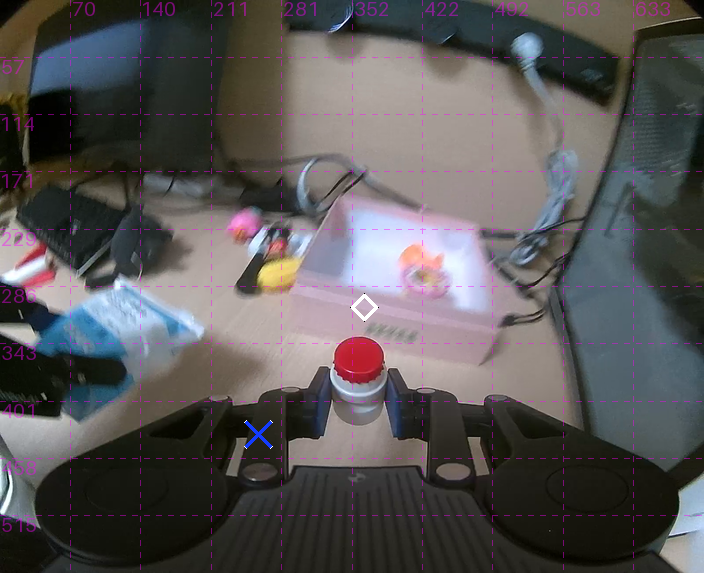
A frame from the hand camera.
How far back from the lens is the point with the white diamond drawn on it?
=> Close to 300 mm.
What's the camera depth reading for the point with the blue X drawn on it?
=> The point with the blue X drawn on it sits about 71 mm away.
